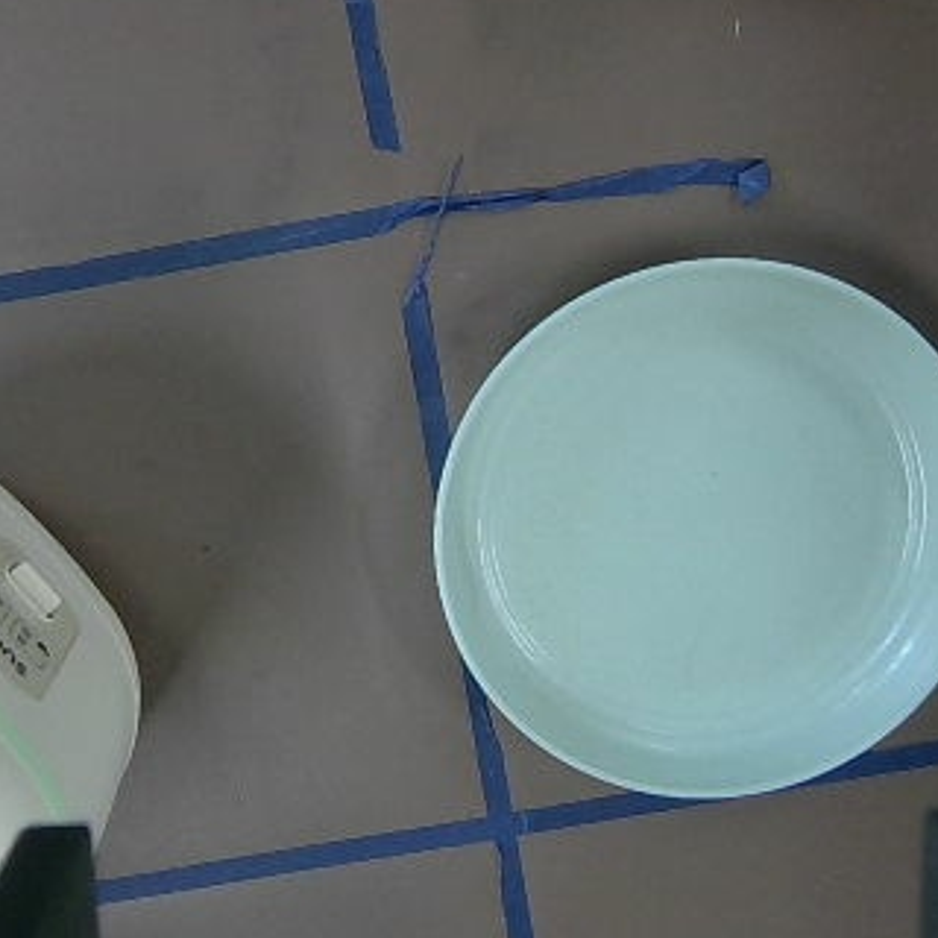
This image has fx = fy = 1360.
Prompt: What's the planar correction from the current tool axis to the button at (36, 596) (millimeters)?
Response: It's 126 mm left and 47 mm down.

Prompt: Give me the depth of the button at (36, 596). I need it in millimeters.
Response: 426 mm from the camera.

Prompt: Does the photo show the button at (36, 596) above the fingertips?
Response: Yes.

